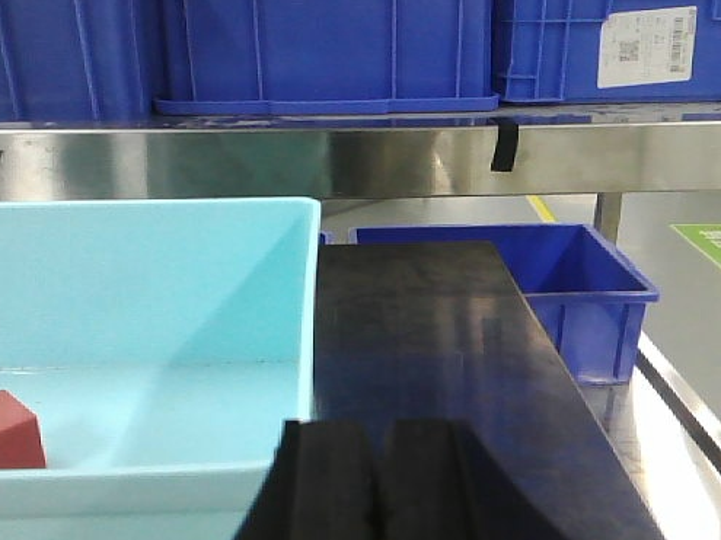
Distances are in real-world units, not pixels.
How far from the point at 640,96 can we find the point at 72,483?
0.716m

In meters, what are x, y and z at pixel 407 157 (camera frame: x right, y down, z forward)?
(0.037, -0.090, 0.576)

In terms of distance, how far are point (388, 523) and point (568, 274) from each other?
126.2 centimetres

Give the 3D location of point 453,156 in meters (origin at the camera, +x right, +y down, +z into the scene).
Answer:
(0.075, -0.091, 0.577)

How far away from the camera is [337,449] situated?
0.102m

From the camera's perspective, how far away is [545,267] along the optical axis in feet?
4.235

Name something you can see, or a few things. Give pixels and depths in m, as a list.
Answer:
- cyan tub (127, 283): 0.411 m

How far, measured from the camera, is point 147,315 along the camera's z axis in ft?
1.377

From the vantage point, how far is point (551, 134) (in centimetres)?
57.4

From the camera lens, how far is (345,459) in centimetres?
9.9

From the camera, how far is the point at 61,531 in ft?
0.661

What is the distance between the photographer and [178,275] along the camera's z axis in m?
0.411

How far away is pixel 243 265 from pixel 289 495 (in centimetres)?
32.5

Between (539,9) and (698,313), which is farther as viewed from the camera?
(698,313)

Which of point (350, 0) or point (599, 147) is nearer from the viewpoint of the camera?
point (599, 147)

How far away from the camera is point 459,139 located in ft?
1.871

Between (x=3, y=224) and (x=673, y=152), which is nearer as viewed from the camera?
(x=3, y=224)

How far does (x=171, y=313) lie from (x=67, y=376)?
0.070m
